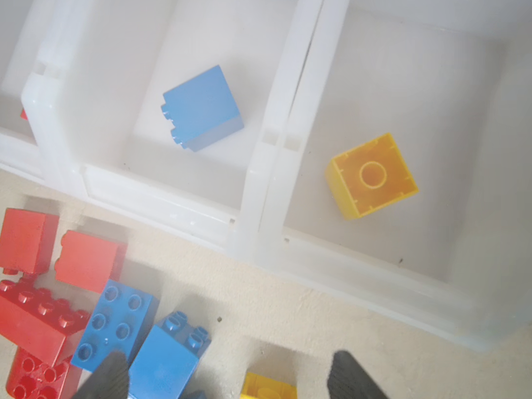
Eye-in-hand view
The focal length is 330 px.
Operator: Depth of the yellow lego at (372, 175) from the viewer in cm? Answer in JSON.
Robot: {"answer_cm": 18.1}
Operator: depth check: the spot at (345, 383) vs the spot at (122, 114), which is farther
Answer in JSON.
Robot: {"answer": "spot at (122, 114)"}
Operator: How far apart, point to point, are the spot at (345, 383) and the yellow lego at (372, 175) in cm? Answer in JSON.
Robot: {"answer_cm": 11.4}
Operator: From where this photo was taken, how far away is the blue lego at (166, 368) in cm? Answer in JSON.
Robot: {"answer_cm": 18.4}
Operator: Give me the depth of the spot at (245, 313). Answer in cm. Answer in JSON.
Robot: {"answer_cm": 21.6}
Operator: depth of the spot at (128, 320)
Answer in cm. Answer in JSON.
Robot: {"answer_cm": 19.5}
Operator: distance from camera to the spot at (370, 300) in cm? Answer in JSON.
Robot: {"answer_cm": 17.9}
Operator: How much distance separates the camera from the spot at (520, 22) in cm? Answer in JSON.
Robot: {"answer_cm": 20.0}
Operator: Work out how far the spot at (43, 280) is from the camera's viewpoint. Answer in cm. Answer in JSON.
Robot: {"answer_cm": 22.4}
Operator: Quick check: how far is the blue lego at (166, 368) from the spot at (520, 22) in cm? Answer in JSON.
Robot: {"answer_cm": 27.0}
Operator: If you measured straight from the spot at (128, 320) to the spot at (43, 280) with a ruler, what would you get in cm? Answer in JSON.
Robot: {"answer_cm": 8.3}
